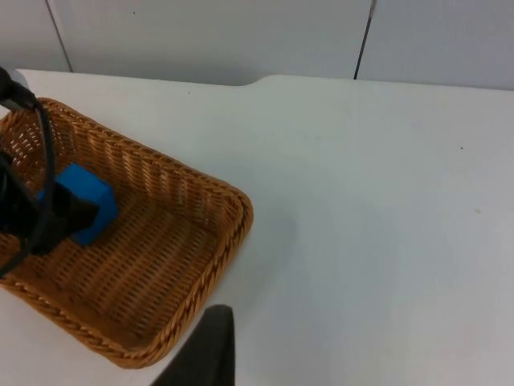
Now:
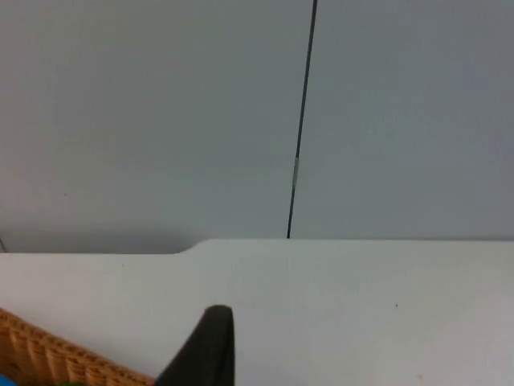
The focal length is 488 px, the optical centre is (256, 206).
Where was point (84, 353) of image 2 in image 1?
[160, 156]
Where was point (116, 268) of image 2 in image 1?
[181, 94]
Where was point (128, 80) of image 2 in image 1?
out of view
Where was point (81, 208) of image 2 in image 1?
[149, 27]
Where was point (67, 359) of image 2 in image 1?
[143, 160]
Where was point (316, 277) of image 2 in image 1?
[382, 118]
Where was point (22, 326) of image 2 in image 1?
[100, 129]
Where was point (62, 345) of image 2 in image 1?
[138, 147]
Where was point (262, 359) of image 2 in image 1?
[322, 186]
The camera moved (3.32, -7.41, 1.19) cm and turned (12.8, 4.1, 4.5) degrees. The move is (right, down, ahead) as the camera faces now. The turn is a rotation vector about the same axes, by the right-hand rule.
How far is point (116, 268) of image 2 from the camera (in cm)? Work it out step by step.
In image 1: (181, 94)
Lens distortion: small
Corrected for the turn = (181, 94) rotated by (-12.8, -4.1, -4.5) degrees = (143, 212)
Parallax in y = 212 - 268 = -56 px
Pixels from centre = 212 - 206 = 6 px
Depth = (focal length * move down - pixels from centre * move ahead) / parallax = (488 * (-7.41) - 6 * 1.19) / (-56) = (-3616.08 - 7.14) / (-56) = -3623.22 / (-56) = 64.7 cm
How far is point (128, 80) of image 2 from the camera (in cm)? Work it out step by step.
In image 1: out of view, so can't triangulate
Depth ~ 50.9 cm
